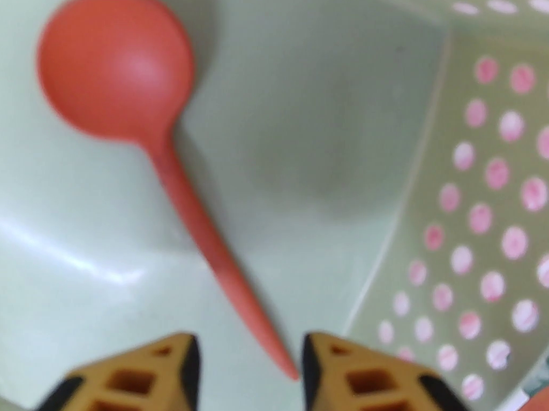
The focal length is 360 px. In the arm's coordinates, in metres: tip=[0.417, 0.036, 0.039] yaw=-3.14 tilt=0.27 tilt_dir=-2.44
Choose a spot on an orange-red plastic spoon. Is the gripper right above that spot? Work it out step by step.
Orange-red plastic spoon: pixel (115, 62)
Where the gripper would land: (238, 286)
Gap right in the image ≈ -0.032 m
Gap up in the image ≈ 0.076 m
Image right, in the arm's axes = (cos(yaw), sin(yaw)) = (cos(-3.14), sin(-3.14)) = (-1.000, -0.002)
Image up, in the arm's axes = (-sin(yaw), cos(yaw)) = (0.002, -1.000)
Move = gap right · image right + gap up · image up = -0.032 · (-1.000, -0.002) + 0.076 · (0.002, -1.000) = (0.032, -0.076) m
Target = tip + move = (0.417, 0.036) + (0.032, -0.076) = (0.449, -0.040) m
Distance to move = √(0.032² + (-0.076)²) = 0.082 m
Lined up (within 0.02 m)? 0.082 ≥ 0.02, so no
